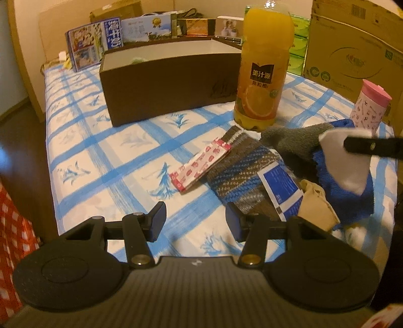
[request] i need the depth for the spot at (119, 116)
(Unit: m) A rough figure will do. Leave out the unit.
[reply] 0.34
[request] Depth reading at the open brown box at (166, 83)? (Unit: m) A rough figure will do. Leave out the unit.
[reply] 0.33
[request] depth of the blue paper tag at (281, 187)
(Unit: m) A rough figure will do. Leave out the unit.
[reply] 0.20
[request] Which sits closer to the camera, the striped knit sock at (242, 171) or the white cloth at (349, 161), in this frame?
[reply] white cloth
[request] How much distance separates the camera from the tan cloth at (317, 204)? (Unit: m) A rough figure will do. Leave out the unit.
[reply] 0.17
